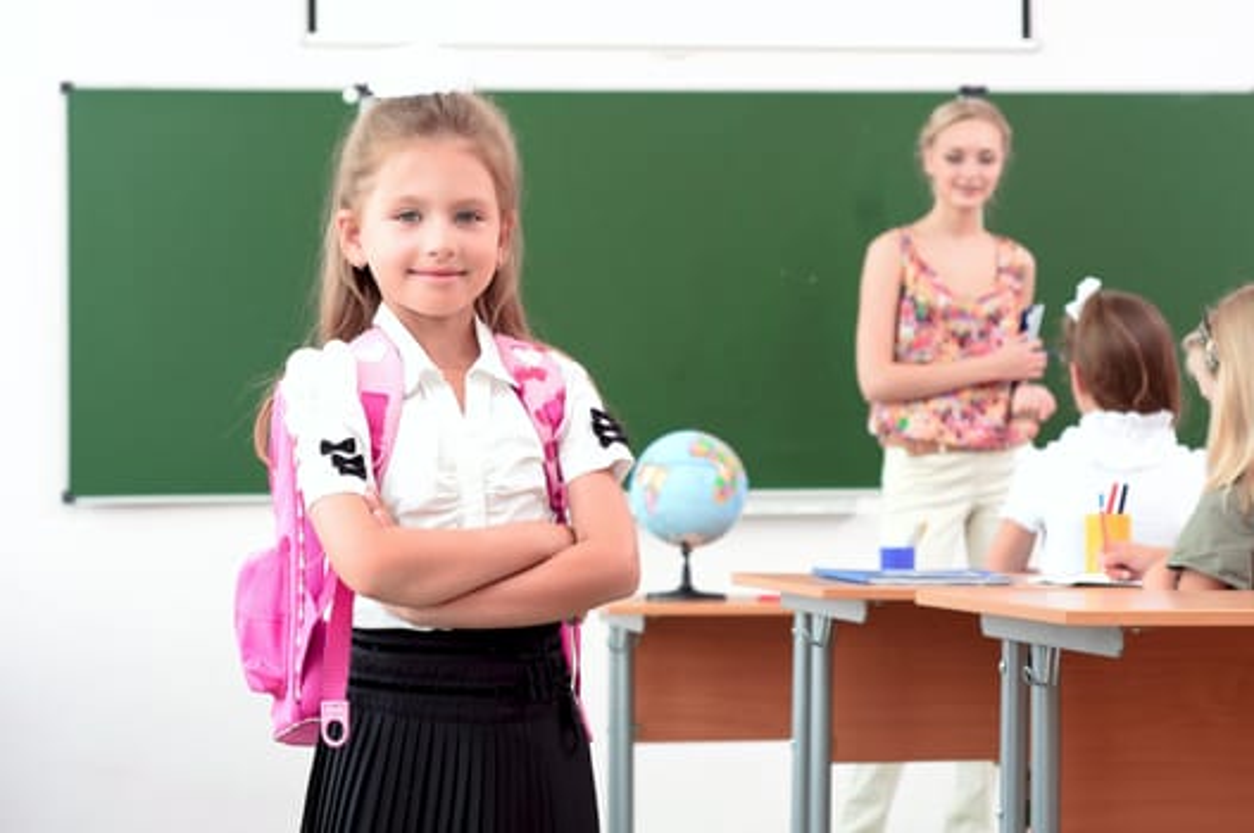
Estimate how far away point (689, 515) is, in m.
4.12
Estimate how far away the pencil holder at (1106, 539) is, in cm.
367.6
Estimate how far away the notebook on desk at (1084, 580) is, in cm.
331.0
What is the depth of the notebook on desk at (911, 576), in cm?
356.4
